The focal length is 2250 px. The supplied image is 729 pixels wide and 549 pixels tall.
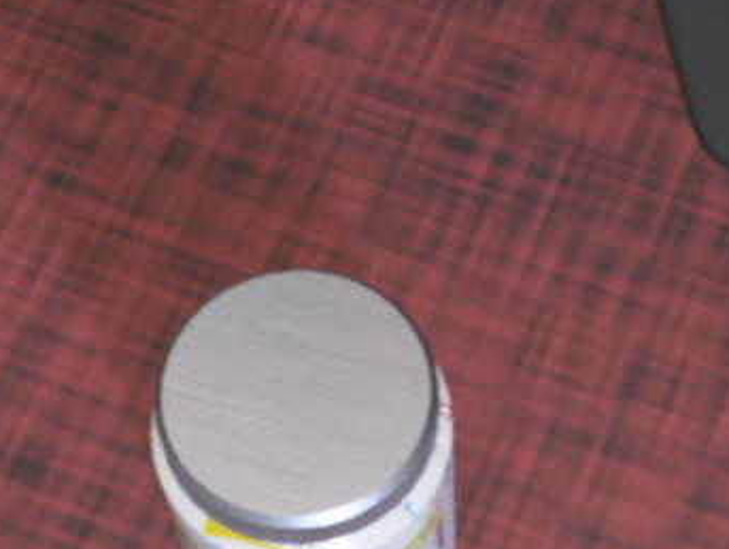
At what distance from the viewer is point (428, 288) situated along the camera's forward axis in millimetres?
656

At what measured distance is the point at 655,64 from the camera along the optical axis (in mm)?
689

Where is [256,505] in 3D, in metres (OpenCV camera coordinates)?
(-0.025, 0.053, 0.516)

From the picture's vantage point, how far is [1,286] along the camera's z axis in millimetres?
663

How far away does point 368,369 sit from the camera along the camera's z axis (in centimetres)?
53.1

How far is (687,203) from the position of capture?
26.21 inches

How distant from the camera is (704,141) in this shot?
66.7 cm

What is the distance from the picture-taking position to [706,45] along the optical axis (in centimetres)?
67.9

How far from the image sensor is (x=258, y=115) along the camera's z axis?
0.686 meters

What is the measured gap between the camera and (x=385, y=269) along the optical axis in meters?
0.660
